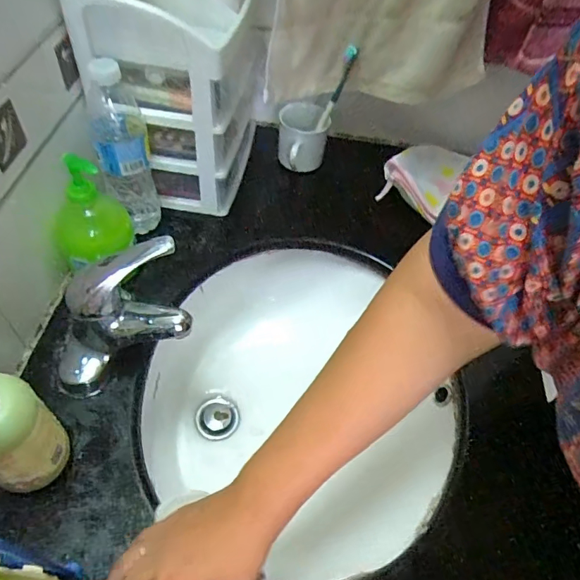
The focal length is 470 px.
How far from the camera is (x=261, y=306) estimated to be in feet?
2.267

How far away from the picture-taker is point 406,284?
1.189 feet

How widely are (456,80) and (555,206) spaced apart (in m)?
0.398

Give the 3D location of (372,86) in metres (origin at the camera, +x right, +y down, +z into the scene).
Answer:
(0.108, -0.266, 0.633)

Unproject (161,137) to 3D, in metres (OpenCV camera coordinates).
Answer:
(-0.174, -0.204, 0.638)

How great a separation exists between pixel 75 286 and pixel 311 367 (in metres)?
0.387

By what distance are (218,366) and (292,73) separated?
40.9cm

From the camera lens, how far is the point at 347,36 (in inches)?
23.43

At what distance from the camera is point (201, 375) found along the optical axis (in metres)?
0.671

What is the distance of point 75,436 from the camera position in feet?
1.512

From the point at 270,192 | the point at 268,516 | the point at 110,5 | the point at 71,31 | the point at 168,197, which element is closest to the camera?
the point at 268,516

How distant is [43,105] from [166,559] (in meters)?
0.536

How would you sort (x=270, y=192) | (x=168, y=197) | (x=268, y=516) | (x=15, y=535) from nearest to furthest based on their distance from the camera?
(x=268, y=516), (x=15, y=535), (x=168, y=197), (x=270, y=192)

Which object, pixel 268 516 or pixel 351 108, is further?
pixel 351 108

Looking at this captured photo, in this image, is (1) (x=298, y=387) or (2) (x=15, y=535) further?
(1) (x=298, y=387)

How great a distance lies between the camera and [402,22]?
0.575 metres

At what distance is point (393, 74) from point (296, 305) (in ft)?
1.100

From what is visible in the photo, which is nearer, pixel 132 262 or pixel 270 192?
pixel 132 262

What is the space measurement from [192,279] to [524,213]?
0.442 m

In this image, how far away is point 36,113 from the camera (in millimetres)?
584

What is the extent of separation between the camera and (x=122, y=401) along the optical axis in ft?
1.624

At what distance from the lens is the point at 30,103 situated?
0.576 metres

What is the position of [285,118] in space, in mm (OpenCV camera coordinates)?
(-9, -268, 751)
